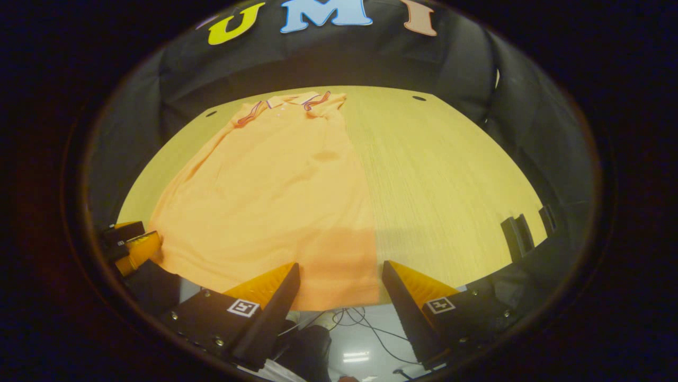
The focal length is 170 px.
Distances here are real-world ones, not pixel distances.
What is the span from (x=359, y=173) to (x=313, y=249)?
0.129 m

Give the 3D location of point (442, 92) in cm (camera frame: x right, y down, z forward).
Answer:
(47.5, -54.6, 53.2)

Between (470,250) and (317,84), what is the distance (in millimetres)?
778

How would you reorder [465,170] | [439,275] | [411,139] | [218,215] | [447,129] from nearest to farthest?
[439,275] < [218,215] < [465,170] < [411,139] < [447,129]

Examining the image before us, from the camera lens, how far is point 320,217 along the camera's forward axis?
18.4 cm

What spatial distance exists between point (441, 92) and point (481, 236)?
0.766 m

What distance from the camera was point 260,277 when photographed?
0.355 feet

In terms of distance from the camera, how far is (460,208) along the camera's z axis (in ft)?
0.625

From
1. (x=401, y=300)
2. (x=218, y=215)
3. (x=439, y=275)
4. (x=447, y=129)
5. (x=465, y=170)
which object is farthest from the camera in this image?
(x=447, y=129)

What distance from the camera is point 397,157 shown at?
0.838 ft

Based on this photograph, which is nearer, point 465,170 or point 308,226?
point 308,226

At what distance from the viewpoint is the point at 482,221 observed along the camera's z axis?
0.175 meters

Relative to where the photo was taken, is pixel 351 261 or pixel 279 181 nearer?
pixel 351 261

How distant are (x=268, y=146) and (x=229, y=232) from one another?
0.605 ft

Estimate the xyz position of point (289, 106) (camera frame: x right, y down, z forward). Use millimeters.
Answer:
(-141, -284, 400)

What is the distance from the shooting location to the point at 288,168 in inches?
9.24

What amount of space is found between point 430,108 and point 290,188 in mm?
530

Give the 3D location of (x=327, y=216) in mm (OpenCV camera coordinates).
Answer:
(-14, 26, 185)

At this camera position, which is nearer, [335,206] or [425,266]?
[425,266]

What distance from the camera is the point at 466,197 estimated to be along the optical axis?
0.202 meters

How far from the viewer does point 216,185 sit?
210 millimetres

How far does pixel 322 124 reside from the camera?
0.320m
